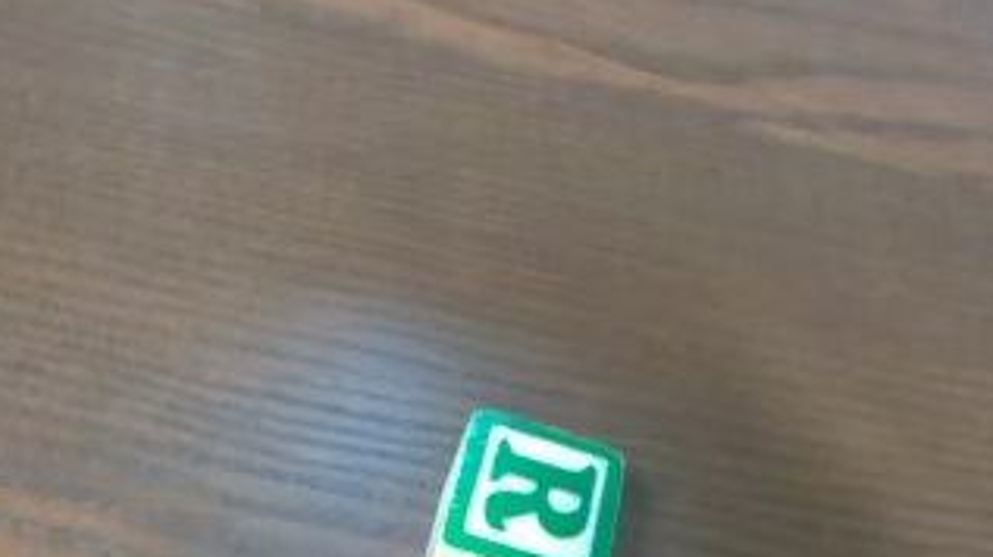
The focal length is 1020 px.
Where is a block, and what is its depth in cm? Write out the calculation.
Location: (518, 549)
Endpoints: (439, 504), (608, 551)
Size in the image = √((608 − 439)² + (551 − 504)²) = 175 px
Physical size ≈ 3.1 cm
Distance = focal length × physical size / size in the image = 1020 × 3.1 / 175 = 18.1 cm
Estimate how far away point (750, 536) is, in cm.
22.2
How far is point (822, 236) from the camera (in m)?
0.273
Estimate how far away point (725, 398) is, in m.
0.239
